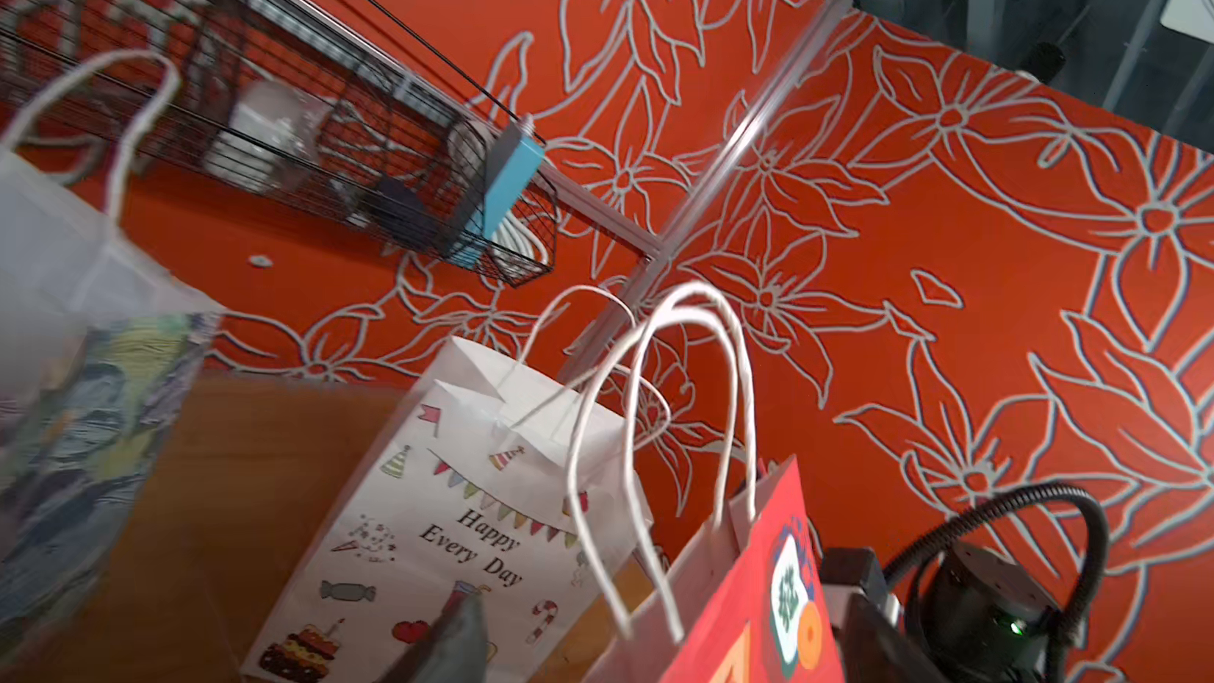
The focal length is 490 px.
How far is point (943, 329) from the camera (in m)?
0.728
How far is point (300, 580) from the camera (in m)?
0.377
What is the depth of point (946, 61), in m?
0.796
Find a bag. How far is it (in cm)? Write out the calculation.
Location: (447, 522)
Edge pixels: (343, 492), (568, 628)
Apparent size = sqrt((568 - 343)**2 + (628 - 492)**2) = 263 px
Actual size ~ 21.4 cm
Distance = focal length * actual size / apparent size = 490 * 21.4 / 263 = 39.9 cm
